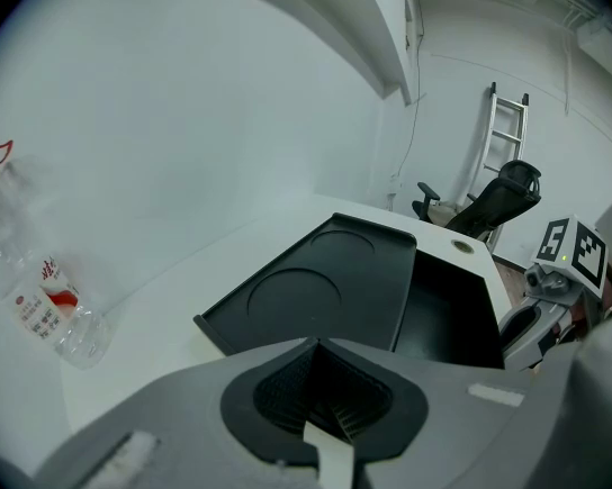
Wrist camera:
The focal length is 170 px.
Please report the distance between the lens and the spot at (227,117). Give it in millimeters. The depth is 280 mm.
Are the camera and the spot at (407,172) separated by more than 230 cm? no
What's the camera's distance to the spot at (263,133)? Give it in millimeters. About 365 mm.
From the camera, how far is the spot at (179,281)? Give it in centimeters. Maybe 25 cm.
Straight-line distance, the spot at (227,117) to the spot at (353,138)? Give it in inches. Roughly 27 in in a straight line.
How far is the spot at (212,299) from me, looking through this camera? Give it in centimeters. Roughly 22 cm.
